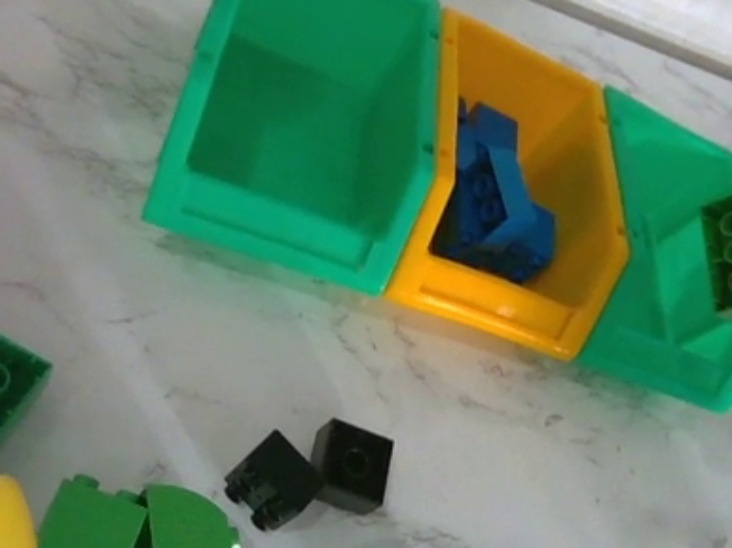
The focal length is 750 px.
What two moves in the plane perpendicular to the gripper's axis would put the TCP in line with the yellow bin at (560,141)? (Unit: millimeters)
100mm right; 84mm down
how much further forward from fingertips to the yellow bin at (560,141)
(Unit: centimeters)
40.7cm
